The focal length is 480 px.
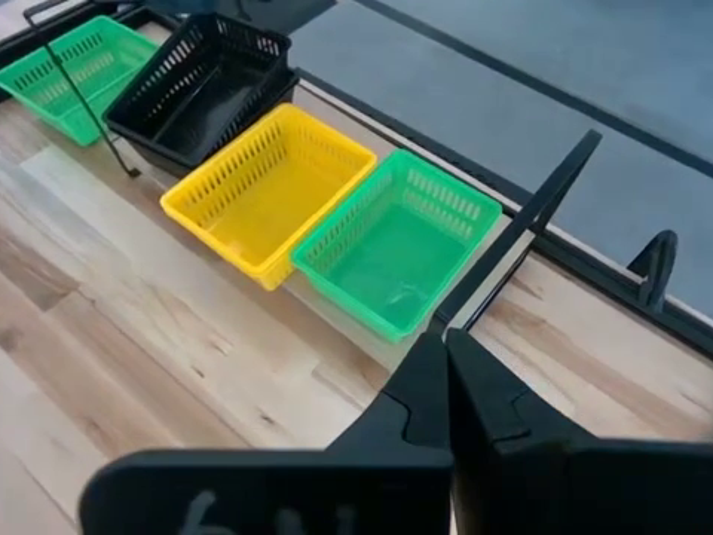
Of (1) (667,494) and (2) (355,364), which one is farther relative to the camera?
(2) (355,364)

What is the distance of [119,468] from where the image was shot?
36 millimetres

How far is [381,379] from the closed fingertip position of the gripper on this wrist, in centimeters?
33.9

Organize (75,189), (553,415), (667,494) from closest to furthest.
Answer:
(667,494)
(553,415)
(75,189)

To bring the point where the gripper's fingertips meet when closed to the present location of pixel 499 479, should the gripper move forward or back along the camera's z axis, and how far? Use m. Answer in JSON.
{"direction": "back", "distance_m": 0.046}

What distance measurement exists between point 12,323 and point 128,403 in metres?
0.145

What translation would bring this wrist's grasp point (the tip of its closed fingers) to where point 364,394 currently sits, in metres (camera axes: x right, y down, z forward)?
(-0.010, 0.094, 0.321)

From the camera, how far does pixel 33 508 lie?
38.5 centimetres

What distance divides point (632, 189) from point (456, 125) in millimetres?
672

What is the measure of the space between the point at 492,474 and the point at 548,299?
1.461ft

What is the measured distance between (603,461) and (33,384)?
507 mm

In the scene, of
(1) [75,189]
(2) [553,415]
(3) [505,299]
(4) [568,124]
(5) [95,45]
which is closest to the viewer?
(2) [553,415]

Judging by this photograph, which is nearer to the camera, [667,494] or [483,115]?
[667,494]

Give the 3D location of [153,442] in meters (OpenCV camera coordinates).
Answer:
(-0.167, 0.145, 0.410)

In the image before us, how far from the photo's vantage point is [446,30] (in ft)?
6.962

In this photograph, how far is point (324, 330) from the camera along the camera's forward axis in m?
0.461

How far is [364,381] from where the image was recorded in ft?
1.429

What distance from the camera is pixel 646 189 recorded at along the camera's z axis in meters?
1.641

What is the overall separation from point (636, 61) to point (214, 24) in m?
2.132

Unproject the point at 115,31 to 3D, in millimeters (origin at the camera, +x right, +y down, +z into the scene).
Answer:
(-304, -297, 627)

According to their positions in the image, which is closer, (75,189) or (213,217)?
(213,217)

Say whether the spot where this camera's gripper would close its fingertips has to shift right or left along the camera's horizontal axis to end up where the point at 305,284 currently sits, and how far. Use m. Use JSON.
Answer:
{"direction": "left", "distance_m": 0.063}

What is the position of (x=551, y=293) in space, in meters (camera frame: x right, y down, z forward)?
(0.199, 0.026, 0.477)

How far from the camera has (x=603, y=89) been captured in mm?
1924

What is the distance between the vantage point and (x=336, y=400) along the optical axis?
0.426m

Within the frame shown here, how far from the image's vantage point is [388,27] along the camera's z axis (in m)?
2.130

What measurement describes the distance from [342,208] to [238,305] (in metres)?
0.150
